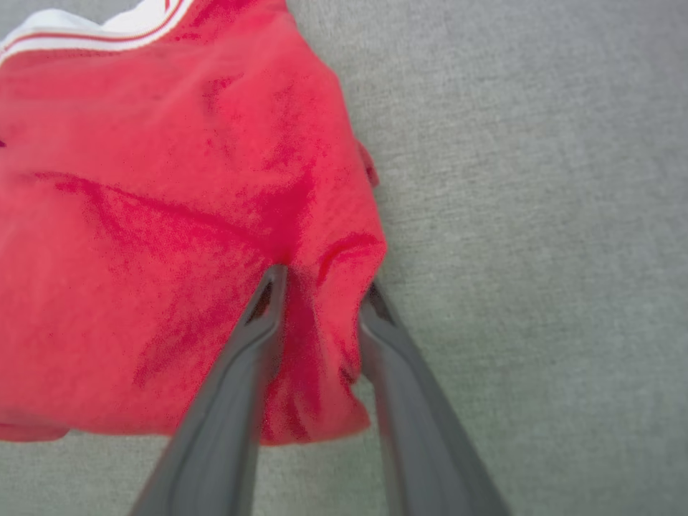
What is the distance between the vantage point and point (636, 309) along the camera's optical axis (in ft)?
0.395

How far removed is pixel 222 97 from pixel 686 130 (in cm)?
17.5

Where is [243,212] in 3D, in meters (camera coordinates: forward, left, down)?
(0.115, 0.034, -0.015)

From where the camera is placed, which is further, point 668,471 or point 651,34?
point 651,34

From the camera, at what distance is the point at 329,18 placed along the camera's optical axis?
0.547 ft

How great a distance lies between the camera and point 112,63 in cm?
15.1

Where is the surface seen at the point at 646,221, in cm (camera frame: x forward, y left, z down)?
(12.6, -10.5, -1.3)

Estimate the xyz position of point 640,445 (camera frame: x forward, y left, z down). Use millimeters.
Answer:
(112, -93, 59)

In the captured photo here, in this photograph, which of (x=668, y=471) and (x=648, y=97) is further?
(x=648, y=97)

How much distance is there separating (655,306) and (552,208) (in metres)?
0.045

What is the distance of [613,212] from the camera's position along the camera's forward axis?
0.420ft

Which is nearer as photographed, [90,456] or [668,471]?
[668,471]

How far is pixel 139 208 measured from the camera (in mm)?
127

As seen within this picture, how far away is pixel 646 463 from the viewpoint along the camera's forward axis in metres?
0.111

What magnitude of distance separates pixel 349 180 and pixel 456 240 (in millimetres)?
48

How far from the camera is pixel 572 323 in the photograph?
0.402 feet

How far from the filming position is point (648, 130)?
0.133m

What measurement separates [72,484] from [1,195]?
13.0 cm

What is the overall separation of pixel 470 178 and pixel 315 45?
97 millimetres

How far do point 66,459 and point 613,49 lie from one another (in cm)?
28.6

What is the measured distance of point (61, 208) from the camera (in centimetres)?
12.5
